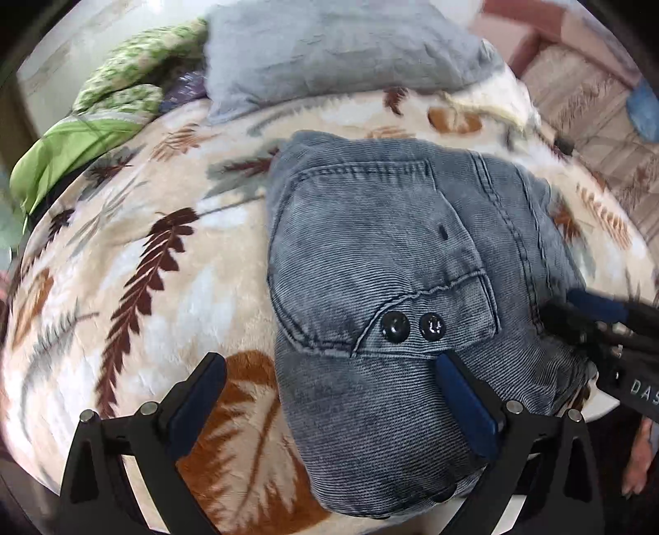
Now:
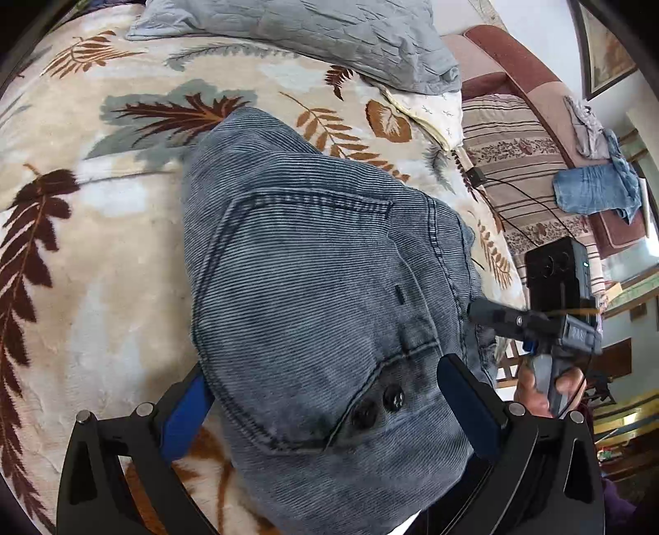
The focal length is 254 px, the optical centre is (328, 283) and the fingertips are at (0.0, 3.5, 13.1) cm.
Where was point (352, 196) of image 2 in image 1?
[384, 162]
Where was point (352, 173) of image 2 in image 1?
[379, 147]
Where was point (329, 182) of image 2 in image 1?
[359, 156]
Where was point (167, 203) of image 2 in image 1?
[261, 215]
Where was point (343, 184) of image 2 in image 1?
[374, 156]
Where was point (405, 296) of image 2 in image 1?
[448, 232]
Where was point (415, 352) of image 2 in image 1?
[457, 282]
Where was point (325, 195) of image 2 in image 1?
[357, 165]
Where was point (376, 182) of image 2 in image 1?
[409, 150]
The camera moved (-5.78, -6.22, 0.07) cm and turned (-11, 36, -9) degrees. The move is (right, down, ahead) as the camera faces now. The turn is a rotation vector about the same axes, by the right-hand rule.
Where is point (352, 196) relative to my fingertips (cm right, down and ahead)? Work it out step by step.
Same point in image 1: (384, 162)
Lens distortion: large, but it mostly cancels out here
With the camera's turn undone = (384, 162) rotated by (11, -36, 9) degrees = (241, 86)
Shift in x = 241 - 352 = -111 px
Pixels from centre = 241 - 328 = -87 px
Depth = (focal length · move right - pixels from centre · move ahead) / shift = (254 · (-5.78) - (-87) · 0.07) / (-111) = (-1468.12 - (-6.09)) / (-111) = -1462.03 / (-111) = 13.2 cm
Right of the camera ≈ 1.3 cm
Down from the camera ≈ -4.8 cm
From the fingertips = (right, down, depth) - fingertips = (1.3, -4.8, 13.2) - (0.0, 3.5, 13.1) = (1.3, -8.3, 0.1) cm
Between the fingers? no
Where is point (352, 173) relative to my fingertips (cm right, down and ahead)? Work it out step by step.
Same point in image 1: (379, 147)
Lens distortion: large, but it mostly cancels out here
With the camera's turn undone = (379, 147) rotated by (11, -36, 9) degrees = (238, 64)
Shift in x = 238 - 352 = -114 px
Pixels from centre = 238 - 328 = -90 px
Depth = (focal length · move right - pixels from centre · move ahead) / shift = (254 · (-5.78) - (-90) · 0.07) / (-114) = (-1468.12 - (-6.3)) / (-114) = -1461.82 / (-114) = 12.8 cm
Right of the camera ≈ 1.3 cm
Down from the camera ≈ -6.0 cm
From the fingertips = (right, down, depth) - fingertips = (1.3, -6.0, 12.8) - (0.0, 3.5, 13.1) = (1.3, -9.5, -0.3) cm
Between the fingers? no
